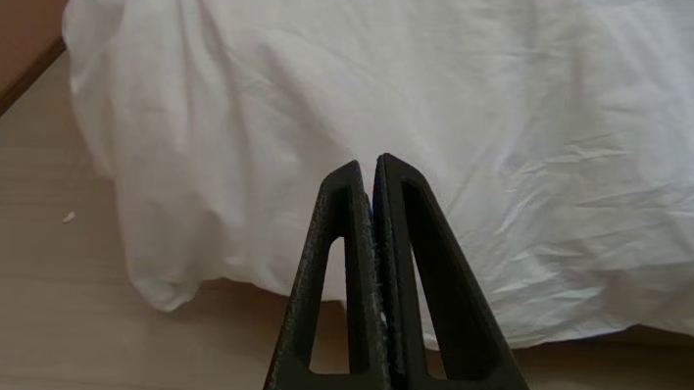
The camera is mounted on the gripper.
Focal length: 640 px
[request] The spot at (572, 300) or the spot at (10, 122), which one's closer?
[reply] the spot at (572, 300)
[request] Is the spot at (420, 10) further away from the camera than the spot at (7, 275)? (yes/no)
[reply] no
[request] Depth of the spot at (326, 15) from the viewer in inches?
[reply] 23.8 in
[request] Where along the depth axis is the spot at (558, 95), counting from the camera in inches?
[reply] 23.4 in
[request] how far away is the spot at (198, 12) from the camera in this shot
Measure in inches.
[reply] 24.7 in
[request] What is the Euclidean distance between the spot at (7, 275) and the spot at (420, 10) in inches?
[reply] 33.4 in
